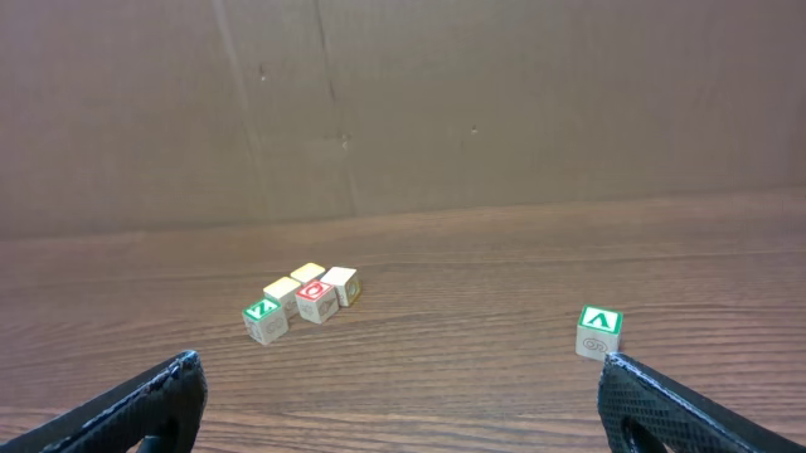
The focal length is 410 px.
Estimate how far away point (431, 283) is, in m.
0.454
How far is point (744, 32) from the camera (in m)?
0.474
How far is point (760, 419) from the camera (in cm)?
26.2
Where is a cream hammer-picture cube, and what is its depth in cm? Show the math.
Pixel: (265, 315)
Opposite edges: (254, 303), (275, 337)
Apparent size = √((275 - 254)² + (337 - 303)²) = 40 px
Actual size ≈ 4.0 cm
Depth = focal length × actual size / apparent size = 410 × 4.0 / 40 = 41.0 cm
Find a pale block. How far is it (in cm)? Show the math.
Pixel: (597, 326)
Opposite edges: (593, 357), (603, 308)
Apparent size = √((603 - 593)² + (357 - 308)²) = 50 px
Actual size ≈ 4.0 cm
Depth = focal length × actual size / apparent size = 410 × 4.0 / 50 = 32.8 cm
